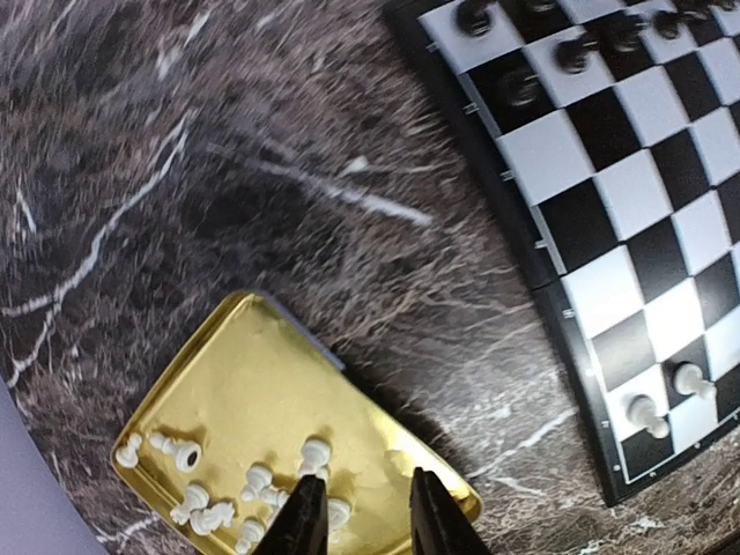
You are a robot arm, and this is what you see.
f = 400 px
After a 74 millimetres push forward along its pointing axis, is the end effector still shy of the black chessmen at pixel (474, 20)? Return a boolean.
true
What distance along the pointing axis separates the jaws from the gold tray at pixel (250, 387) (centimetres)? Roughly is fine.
Close to 10 centimetres.
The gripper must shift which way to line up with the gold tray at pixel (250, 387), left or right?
For the gold tray at pixel (250, 387), it's left.
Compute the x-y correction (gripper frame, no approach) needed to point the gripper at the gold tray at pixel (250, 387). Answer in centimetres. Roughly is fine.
To line the gripper up with the gold tray at pixel (250, 387) in its own frame, it should move 6 centimetres to the left and 5 centimetres down.
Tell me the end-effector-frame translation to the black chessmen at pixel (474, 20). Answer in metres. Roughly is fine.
You'd move 0.05 metres to the right, 0.13 metres up and 0.11 metres forward.
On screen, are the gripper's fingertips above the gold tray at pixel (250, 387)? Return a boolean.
False.
